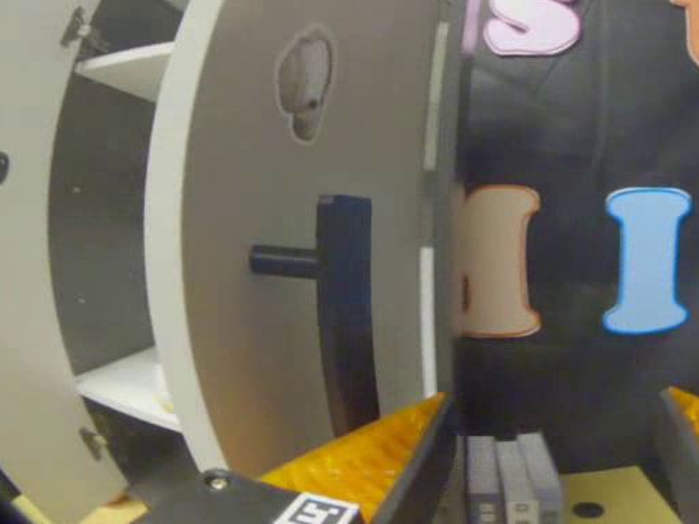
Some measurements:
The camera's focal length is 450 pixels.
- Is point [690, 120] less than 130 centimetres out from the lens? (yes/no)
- yes
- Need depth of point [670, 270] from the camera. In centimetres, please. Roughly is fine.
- 66 centimetres
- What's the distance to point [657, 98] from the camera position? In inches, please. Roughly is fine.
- 24 inches
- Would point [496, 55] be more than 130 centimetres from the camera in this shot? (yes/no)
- no
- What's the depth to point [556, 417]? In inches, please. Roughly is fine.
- 31 inches
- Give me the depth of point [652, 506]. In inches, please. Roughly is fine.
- 23 inches
